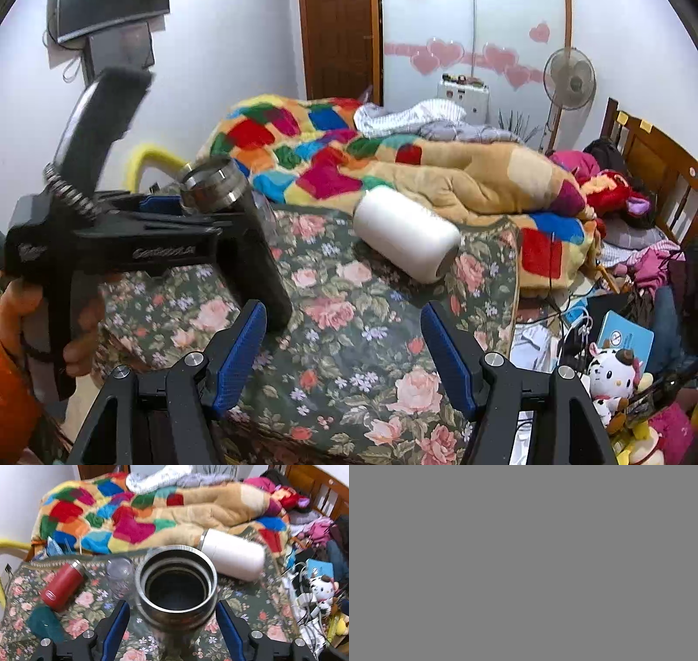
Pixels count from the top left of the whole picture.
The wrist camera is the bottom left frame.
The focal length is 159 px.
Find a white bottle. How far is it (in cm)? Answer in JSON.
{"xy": [232, 558], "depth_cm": 29.8}
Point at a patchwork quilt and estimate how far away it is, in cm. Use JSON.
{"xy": [147, 515], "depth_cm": 67.5}
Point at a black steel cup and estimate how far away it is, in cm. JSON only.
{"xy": [177, 588], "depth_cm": 13.8}
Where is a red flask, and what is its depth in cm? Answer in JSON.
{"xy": [63, 586], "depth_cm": 28.3}
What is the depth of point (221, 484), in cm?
69.0
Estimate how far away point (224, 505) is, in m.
0.642
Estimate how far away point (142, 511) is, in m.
0.710
